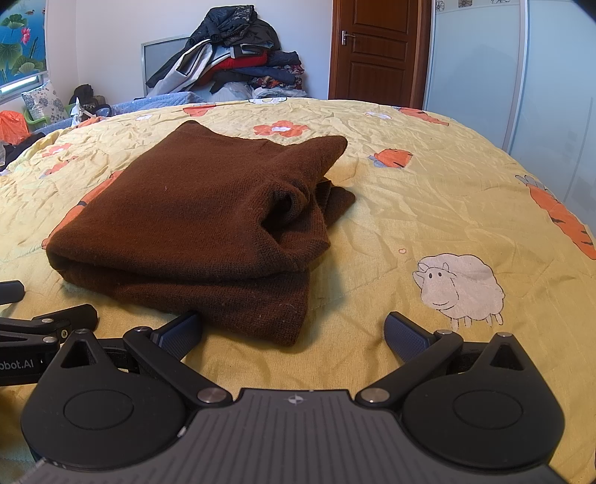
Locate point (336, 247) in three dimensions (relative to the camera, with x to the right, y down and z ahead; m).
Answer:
(0.029, -0.001, 0.194)

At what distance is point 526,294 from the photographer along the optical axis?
15.5 centimetres

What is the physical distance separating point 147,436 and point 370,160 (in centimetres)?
35.0

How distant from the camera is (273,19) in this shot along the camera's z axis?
175.1 centimetres

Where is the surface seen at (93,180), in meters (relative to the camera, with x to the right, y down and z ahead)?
(-0.275, -0.094, 0.297)

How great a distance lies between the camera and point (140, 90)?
82.25 inches

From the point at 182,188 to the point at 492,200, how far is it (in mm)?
326

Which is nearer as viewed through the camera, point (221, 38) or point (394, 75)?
point (221, 38)

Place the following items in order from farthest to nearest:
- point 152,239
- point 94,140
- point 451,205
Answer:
point 94,140 → point 451,205 → point 152,239

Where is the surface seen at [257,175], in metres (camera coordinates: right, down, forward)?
(-0.024, -0.047, 0.171)

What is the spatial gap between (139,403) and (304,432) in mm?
36

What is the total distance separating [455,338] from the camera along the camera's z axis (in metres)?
0.080

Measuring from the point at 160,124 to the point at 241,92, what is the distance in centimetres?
153.7

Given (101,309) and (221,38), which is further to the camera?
(221,38)

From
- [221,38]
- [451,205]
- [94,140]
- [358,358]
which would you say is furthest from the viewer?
[221,38]

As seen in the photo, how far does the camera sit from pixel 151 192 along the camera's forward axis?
179 millimetres

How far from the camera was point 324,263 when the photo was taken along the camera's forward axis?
0.182 meters

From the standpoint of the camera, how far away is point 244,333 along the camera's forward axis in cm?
13.4

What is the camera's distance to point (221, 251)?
0.140 meters

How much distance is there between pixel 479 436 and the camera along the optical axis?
1.42 inches

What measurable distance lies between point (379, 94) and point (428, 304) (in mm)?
2608

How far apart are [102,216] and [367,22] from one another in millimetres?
2644

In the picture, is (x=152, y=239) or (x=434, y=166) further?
(x=434, y=166)
